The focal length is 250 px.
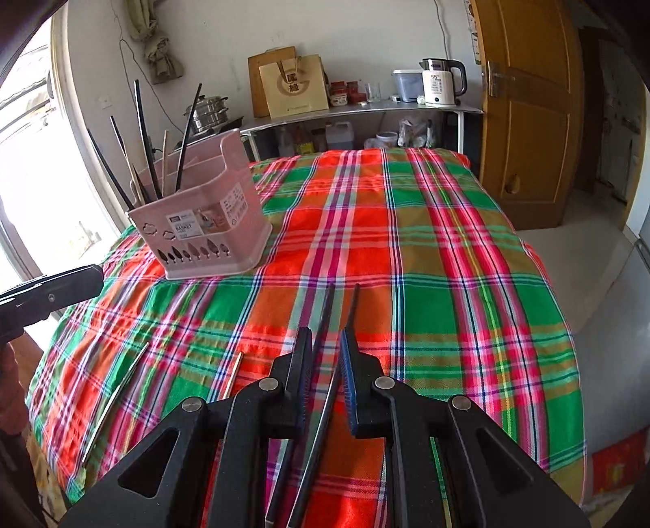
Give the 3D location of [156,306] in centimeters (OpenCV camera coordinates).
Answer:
(-20.4, 4.2, 25.5)

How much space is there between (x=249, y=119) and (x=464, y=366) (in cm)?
168.0

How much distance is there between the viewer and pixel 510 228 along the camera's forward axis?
236 millimetres

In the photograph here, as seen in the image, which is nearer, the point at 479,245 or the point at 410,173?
the point at 479,245

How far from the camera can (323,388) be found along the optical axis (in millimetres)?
161

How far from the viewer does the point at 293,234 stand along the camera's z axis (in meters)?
0.304

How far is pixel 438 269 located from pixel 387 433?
0.182m

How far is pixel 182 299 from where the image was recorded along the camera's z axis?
0.831 feet

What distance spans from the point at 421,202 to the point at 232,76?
1616 mm

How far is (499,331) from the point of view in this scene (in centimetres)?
15.5

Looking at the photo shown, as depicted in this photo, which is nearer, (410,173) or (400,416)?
(400,416)

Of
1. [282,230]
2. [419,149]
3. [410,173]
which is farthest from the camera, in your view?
[419,149]

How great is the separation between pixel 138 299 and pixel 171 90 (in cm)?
179.8

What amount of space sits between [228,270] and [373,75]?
1.457m

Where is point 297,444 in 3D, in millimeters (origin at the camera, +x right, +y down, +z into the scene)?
(-17, 112, 135)

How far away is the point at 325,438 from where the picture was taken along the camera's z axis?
0.135 m

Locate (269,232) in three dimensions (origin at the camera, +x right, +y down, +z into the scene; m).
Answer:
(-0.070, -0.052, 0.316)

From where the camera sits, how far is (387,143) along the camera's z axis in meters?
1.265

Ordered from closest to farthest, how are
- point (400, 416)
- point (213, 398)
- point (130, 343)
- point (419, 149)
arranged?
point (400, 416) < point (213, 398) < point (130, 343) < point (419, 149)

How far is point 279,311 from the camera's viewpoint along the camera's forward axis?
0.715ft

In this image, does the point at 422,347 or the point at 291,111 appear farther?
the point at 291,111

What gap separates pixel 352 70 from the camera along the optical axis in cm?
109.3

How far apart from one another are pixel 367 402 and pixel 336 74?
1.600 metres
